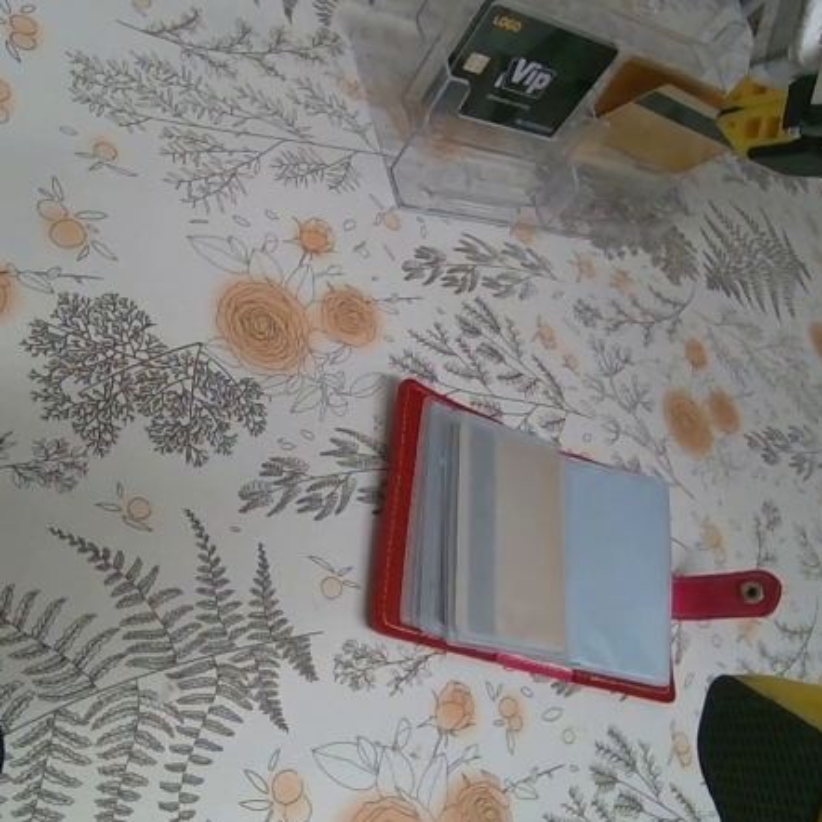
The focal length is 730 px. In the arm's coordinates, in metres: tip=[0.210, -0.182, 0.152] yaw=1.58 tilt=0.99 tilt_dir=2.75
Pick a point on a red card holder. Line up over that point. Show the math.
Red card holder: pixel (750, 594)
Spot straight below the gripper: (95, 748)
Error right in the picture ≈ 0.275 m
Error up in the picture ≈ 0.065 m
Picture right, in the arm's axes = (cos(yaw), sin(yaw)) = (cos(1.58), sin(1.58)) = (-0.009, 1.000)
Picture up, in the arm's axes = (-sin(yaw), cos(yaw)) = (-1.000, -0.009)
Move = error right * picture right + error up * picture up = 0.275 * (-0.009, 1.000) + 0.065 * (-1.000, -0.009) = (-0.067, 0.274) m
Target = tip + move = (0.210, -0.182) + (-0.067, 0.274) = (0.143, 0.092) m
Distance to move = sqrt((-0.067)^2 + 0.274^2) = 0.282 m
Already lined up (within 0.02 m)? 0.282 >= 0.02, so no
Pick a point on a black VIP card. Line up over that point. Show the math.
Black VIP card: pixel (527, 69)
Spot straight below the gripper: (95, 748)
Error right in the picture ≈ 0.149 m
Error up in the picture ≈ 0.298 m
Picture right, in the arm's axes = (cos(yaw), sin(yaw)) = (cos(1.58), sin(1.58)) = (-0.009, 1.000)
Picture up, in the arm's axes = (-sin(yaw), cos(yaw)) = (-1.000, -0.009)
Move = error right * picture right + error up * picture up = 0.149 * (-0.009, 1.000) + 0.298 * (-1.000, -0.009) = (-0.299, 0.146) m
Target = tip + move = (0.210, -0.182) + (-0.299, 0.146) = (-0.089, -0.036) m
Distance to move = sqrt((-0.299)^2 + 0.146^2) = 0.333 m
Already lined up (within 0.02 m)? 0.333 >= 0.02, so no
